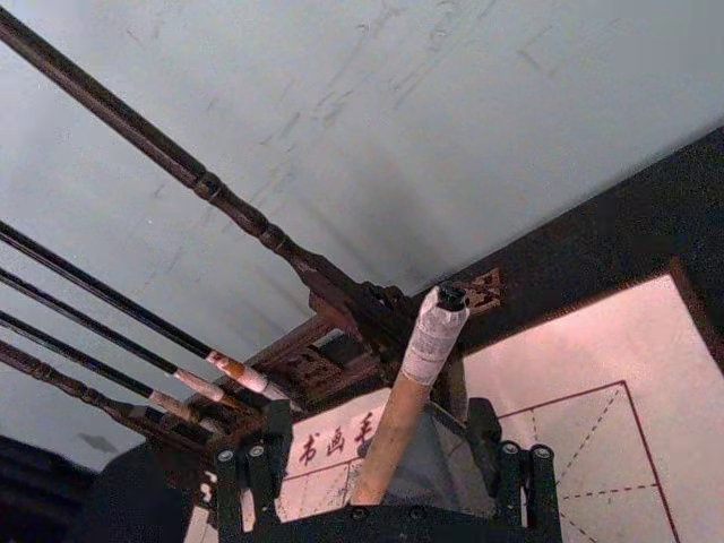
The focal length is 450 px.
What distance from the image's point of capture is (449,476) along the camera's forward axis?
19.4 cm

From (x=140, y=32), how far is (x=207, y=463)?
35.0 centimetres

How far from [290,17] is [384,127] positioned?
3.49 inches

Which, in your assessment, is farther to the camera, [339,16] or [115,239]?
[115,239]

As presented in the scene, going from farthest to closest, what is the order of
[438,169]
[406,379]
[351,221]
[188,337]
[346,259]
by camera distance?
[346,259] > [351,221] > [438,169] > [188,337] > [406,379]

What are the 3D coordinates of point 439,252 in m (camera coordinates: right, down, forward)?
(0.068, -0.016, 0.377)

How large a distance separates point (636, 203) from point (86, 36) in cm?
36.8

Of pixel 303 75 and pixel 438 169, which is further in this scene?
pixel 438 169

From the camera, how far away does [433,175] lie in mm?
326

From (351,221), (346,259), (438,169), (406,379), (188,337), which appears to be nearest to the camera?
(406,379)

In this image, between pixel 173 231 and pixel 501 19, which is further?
pixel 173 231

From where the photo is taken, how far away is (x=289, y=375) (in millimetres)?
314

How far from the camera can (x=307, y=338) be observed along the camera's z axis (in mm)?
278

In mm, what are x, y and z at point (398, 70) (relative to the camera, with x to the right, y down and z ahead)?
(25, -126, 277)

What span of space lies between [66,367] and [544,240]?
63.2 cm

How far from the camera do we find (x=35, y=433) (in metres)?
0.796

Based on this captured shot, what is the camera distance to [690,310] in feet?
0.705

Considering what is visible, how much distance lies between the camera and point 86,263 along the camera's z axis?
44.7 cm

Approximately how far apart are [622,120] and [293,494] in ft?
1.206

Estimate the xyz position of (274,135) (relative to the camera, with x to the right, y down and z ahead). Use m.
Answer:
(-0.061, -0.098, 0.318)

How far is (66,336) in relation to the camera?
55.6 centimetres

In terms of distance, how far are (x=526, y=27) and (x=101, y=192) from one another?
0.347m

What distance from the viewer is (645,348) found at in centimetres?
22.2
